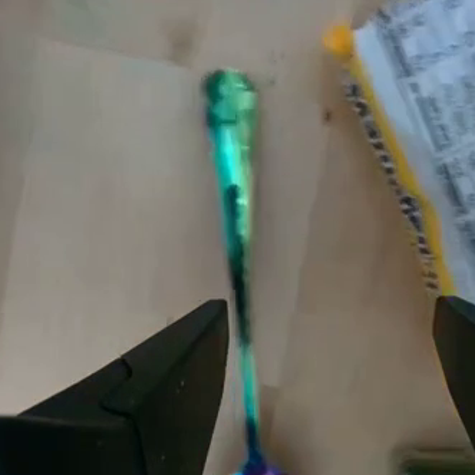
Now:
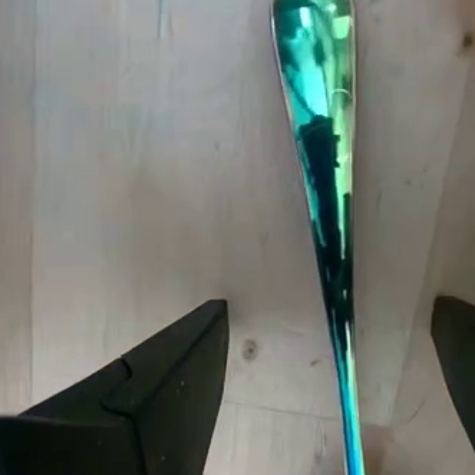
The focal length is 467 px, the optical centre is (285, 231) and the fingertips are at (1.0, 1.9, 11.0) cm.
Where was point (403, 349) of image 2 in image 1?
[287, 328]
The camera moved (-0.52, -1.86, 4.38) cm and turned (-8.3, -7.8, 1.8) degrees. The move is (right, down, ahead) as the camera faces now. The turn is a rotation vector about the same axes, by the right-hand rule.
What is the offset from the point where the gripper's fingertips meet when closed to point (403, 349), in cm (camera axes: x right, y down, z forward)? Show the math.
Same point in image 1: (287, 328)
Lens distortion: small
With the camera's turn undone = (287, 328) rotated by (8.3, 7.8, -1.8) degrees = (352, 258)
Disparity in y = 258 - 349 = -91 px
Pixels from centre = 258 - 231 = 27 px
Depth = (focal length * move down - pixels from centre * move ahead) / disparity = (467 * (-1.86) - 27 * 4.38) / (-91) = (-868.62 - 118.26) / (-91) = -986.88 / (-91) = 10.8 cm
Right of the camera = (x - centre x) * depth / focal length = (403 - 285) * 10.8 / 467 = 2.7 cm
Down from the camera = (y - centre y) * depth / focal length = (349 - 231) * 10.8 / 467 = 2.7 cm
From the fingertips = (right, down, depth) - fingertips = (2.7, 2.7, 10.8) - (1.0, 1.9, 11.0) = (1.7, 0.8, -0.2) cm
Is that point where the fingertips would close? yes
